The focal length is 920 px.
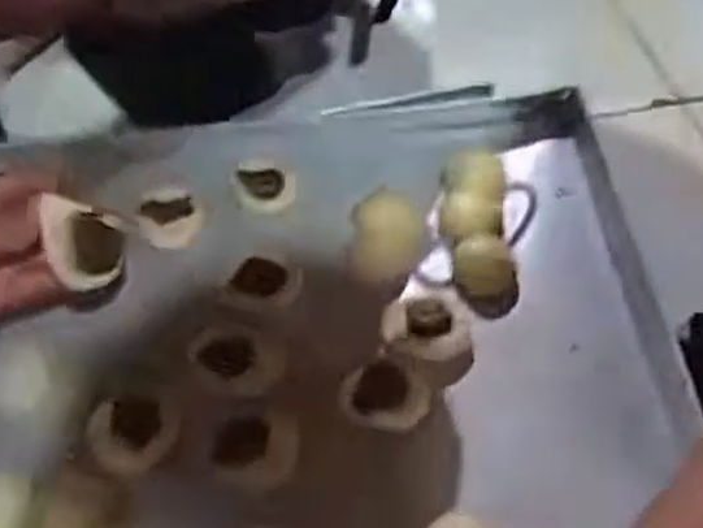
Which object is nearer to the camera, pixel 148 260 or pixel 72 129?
pixel 148 260

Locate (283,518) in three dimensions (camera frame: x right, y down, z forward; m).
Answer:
(-0.039, 0.147, 0.529)

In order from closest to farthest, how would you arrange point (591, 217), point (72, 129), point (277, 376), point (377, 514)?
1. point (377, 514)
2. point (277, 376)
3. point (591, 217)
4. point (72, 129)

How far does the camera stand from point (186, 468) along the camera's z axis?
55.0 centimetres

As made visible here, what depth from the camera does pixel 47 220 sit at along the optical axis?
528mm

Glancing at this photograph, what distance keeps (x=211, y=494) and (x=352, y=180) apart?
0.975 ft

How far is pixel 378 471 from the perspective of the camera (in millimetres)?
550

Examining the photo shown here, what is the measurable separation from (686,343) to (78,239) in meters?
0.394

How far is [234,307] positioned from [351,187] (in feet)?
0.557

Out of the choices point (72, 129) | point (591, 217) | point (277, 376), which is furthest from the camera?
point (72, 129)

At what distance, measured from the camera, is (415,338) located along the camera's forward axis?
599 mm

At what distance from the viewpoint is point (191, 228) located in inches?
25.44

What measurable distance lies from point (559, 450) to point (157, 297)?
281 millimetres

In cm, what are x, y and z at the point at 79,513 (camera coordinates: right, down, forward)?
(-15.8, 14.4, 52.7)

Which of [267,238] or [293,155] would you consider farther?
[293,155]

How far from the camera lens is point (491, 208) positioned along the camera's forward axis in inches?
25.95

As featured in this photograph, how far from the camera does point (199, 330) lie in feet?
1.977

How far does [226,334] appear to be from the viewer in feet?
1.989

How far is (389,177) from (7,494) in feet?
1.225

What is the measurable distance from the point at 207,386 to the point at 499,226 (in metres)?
0.235

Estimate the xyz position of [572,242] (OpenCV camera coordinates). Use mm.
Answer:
(157, -15, 657)

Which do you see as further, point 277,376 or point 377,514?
point 277,376

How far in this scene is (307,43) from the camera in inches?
34.37
